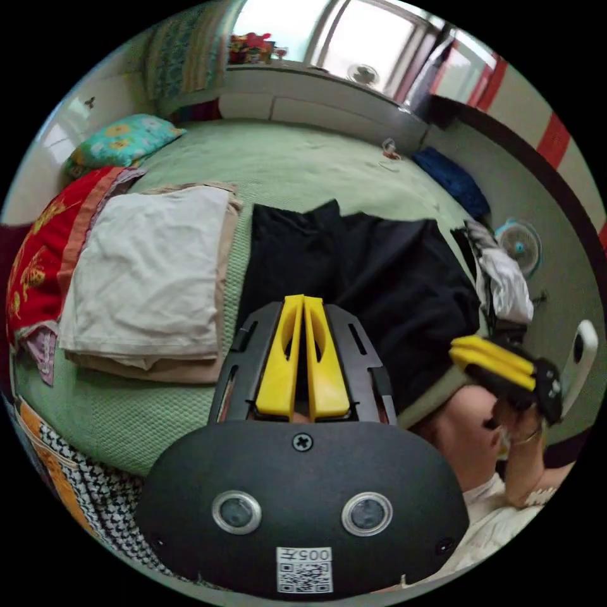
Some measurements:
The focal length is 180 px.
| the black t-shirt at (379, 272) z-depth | 32.4 cm |
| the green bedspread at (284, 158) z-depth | 47.9 cm |
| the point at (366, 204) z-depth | 43.1 cm |
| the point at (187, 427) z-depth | 17.0 cm |
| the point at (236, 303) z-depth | 24.5 cm |
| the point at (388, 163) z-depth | 78.6 cm |
